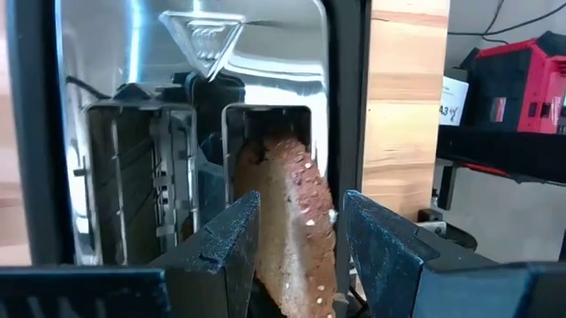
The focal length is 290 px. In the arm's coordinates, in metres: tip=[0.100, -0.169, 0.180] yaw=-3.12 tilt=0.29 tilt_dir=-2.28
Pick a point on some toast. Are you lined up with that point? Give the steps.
Toast: pixel (296, 212)
Spot straight below the gripper: (309, 208)
Gap right in the picture ≈ -0.005 m
Gap up in the picture ≈ -0.002 m
Picture right, in the arm's axes = (cos(yaw), sin(yaw)) = (cos(-3.12), sin(-3.12)) = (-1.000, -0.022)
Picture up, in the arm's axes = (-sin(yaw), cos(yaw)) = (0.022, -1.000)
Move = gap right * picture right + gap up * picture up = -0.005 * (-1.000, -0.022) + (-0.002) * (0.022, -1.000) = (0.005, 0.002) m
New position = tip + move = (0.100, -0.169) + (0.005, 0.002) = (0.105, -0.167) m
Distance to move = sqrt(0.005^2 + 0.002^2) = 0.005 m
Lined up (within 0.02 m)? 0.005 < 0.02, so yes
